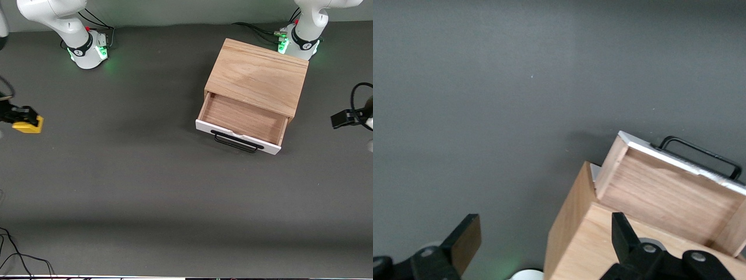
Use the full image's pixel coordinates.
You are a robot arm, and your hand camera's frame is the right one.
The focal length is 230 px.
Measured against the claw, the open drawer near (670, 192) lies right.
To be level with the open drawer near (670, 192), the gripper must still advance 31 centimeters.
